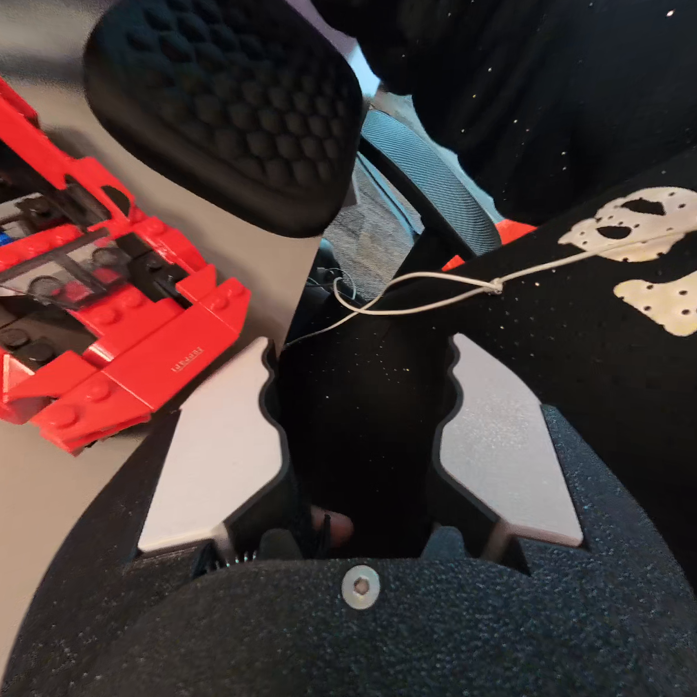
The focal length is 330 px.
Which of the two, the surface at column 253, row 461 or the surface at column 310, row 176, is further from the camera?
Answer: the surface at column 310, row 176
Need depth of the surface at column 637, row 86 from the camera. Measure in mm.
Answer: 184 millimeters
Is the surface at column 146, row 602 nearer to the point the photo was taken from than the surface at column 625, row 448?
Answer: yes
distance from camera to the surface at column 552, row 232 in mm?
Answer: 168 millimeters
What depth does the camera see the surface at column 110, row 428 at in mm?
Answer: 84 millimeters
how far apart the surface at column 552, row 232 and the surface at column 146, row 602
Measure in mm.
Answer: 206 millimeters
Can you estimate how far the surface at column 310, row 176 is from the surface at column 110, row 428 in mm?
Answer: 150 millimeters
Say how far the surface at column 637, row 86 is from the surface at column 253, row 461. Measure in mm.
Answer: 277 millimeters
